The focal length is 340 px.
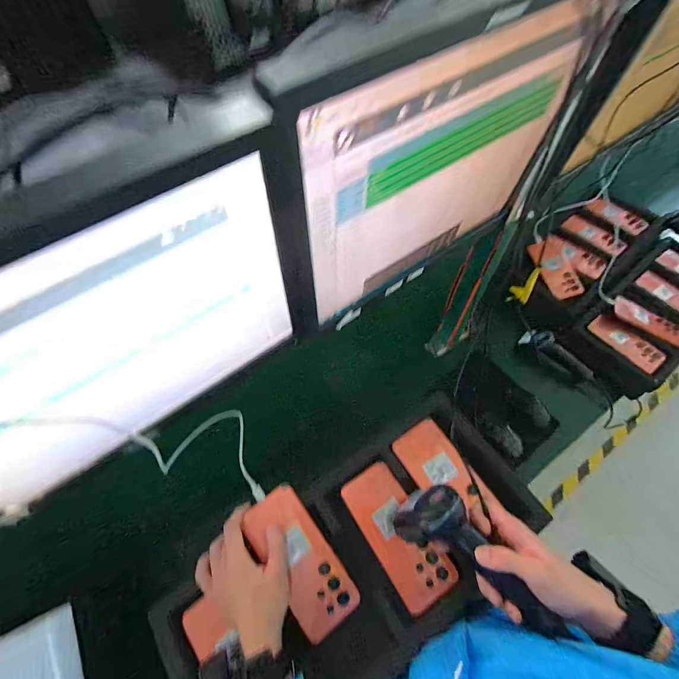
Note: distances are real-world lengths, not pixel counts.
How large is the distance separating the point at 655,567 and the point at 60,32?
6.198 ft

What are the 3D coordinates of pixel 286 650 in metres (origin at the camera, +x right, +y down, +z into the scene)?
(-0.061, 0.360, 0.394)

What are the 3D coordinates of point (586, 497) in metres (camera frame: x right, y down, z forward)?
(0.955, 0.611, 1.316)

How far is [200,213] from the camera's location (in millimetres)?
207

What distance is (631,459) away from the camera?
136.2 cm

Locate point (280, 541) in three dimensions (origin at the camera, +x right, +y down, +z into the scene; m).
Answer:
(-0.075, 0.257, 0.434)

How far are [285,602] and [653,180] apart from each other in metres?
1.712

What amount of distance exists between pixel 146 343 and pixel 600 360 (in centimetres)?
96.6

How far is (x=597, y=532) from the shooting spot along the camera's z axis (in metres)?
1.269

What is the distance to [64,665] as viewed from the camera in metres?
0.525

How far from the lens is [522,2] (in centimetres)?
23.5

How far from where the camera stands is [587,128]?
1.574 feet

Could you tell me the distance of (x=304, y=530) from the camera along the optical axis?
448 mm

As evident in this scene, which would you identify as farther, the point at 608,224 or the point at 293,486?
the point at 608,224

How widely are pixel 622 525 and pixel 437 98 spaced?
1.611 metres

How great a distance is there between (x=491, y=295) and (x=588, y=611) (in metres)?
0.678

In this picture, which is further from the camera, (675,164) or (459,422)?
(675,164)

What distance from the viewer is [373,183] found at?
0.293 metres

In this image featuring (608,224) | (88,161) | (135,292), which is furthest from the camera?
(608,224)

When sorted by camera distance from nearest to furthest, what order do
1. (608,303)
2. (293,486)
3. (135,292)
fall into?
(135,292) < (293,486) < (608,303)

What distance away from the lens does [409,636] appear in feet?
1.321

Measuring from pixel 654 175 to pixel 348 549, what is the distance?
1627mm

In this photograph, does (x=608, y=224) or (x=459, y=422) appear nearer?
(x=459, y=422)
